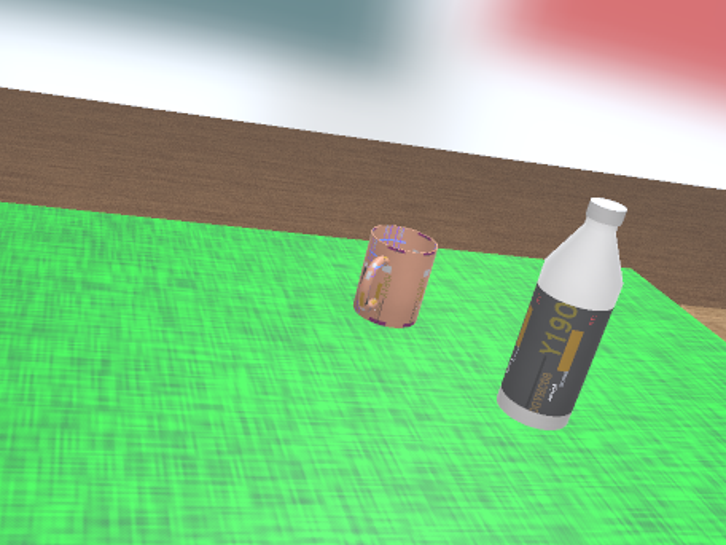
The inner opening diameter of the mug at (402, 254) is 6.8 cm.
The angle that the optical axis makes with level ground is 22°.
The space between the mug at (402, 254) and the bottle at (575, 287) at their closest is 12.9 cm.
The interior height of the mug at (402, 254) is 7.9 cm.
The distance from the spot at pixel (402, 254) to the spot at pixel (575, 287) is 19.6 cm.
